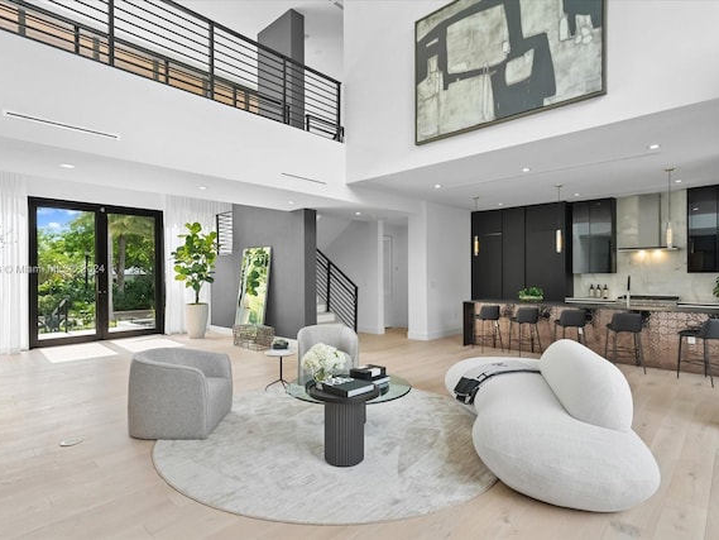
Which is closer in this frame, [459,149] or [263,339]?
[459,149]

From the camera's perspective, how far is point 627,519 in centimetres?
258

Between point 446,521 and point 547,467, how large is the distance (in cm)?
69

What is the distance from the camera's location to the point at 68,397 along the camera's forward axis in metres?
4.92

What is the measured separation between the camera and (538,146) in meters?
5.34

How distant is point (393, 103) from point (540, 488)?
5592mm

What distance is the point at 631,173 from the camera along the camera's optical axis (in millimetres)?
6849

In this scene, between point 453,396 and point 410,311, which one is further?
point 410,311

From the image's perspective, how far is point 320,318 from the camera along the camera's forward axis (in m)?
9.46

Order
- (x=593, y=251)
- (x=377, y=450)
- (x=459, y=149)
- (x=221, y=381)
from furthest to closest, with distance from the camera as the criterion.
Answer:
(x=593, y=251) > (x=459, y=149) > (x=221, y=381) > (x=377, y=450)

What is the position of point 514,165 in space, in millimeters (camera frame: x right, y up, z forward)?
(2185, 1478, 6247)

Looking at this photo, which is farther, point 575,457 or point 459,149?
point 459,149

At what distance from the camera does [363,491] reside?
2.84 metres

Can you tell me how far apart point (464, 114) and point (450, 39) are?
42.1 inches

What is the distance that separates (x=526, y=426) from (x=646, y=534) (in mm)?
775

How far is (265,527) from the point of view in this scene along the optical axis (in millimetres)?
2453

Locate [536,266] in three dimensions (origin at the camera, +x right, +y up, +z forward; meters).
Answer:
(3.77, 0.08, 9.49)

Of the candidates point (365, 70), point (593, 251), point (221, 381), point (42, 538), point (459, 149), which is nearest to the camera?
point (42, 538)

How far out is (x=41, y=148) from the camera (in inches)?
168

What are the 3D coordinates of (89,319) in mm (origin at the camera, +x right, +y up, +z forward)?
(-5431, -989, 8665)

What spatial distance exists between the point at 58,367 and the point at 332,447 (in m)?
5.35

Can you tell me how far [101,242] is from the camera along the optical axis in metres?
8.82

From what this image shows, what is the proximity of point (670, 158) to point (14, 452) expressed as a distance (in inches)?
313
